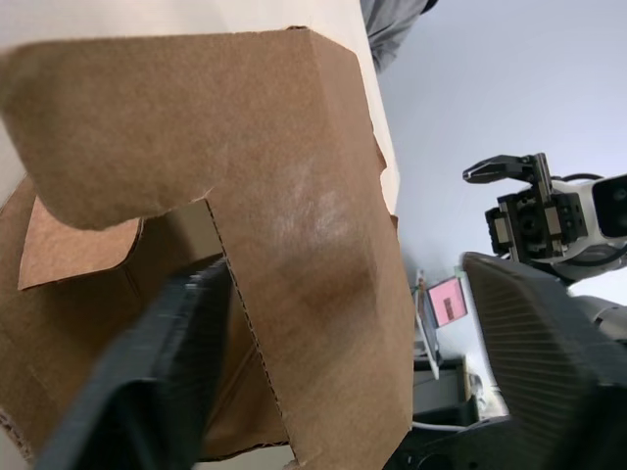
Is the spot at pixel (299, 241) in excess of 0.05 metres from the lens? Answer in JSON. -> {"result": true}
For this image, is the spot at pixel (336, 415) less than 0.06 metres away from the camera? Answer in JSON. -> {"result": false}
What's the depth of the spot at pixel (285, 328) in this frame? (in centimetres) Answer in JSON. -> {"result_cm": 7.8}
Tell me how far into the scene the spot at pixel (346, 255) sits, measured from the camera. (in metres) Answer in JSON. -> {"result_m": 0.091}
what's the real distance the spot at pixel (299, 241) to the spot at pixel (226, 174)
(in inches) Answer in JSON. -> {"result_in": 0.8}
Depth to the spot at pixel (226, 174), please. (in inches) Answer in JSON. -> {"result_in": 2.8}
